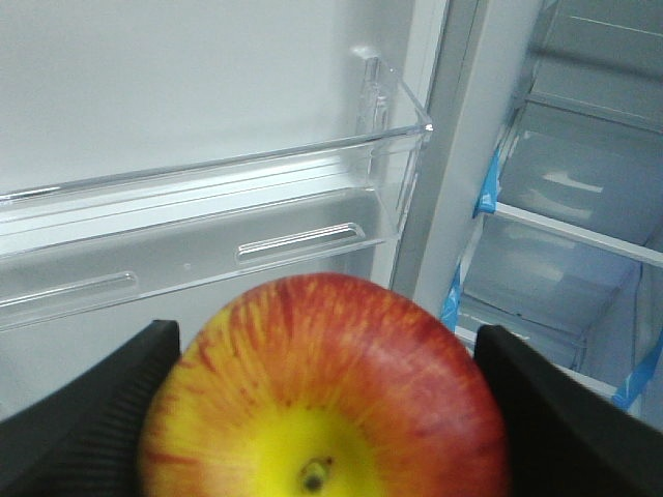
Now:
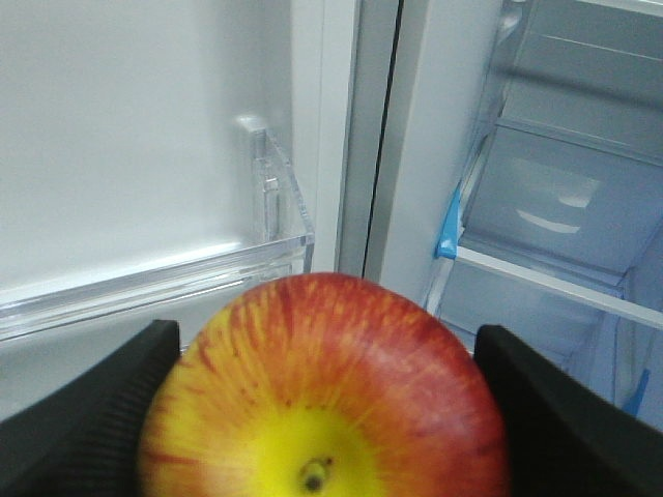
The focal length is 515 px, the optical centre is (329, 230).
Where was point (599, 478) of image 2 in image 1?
on the gripper
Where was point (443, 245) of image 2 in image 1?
[484, 202]
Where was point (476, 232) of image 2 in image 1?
hidden
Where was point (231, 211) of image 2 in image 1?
[339, 130]
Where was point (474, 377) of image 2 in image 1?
on the gripper
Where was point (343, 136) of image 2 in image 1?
[432, 67]
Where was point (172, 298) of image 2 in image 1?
[292, 200]
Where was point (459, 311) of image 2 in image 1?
[481, 285]
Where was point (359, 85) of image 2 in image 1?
[449, 23]
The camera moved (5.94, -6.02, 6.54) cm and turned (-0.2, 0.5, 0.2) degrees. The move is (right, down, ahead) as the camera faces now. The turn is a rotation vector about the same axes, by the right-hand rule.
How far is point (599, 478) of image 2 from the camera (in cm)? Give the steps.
Same point in image 1: it moves with the camera, so can't triangulate
Estimated depth ≈ 6.9 cm
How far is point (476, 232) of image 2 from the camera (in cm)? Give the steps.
Same point in image 1: hidden, so can't triangulate
Estimated depth ≈ 104.5 cm
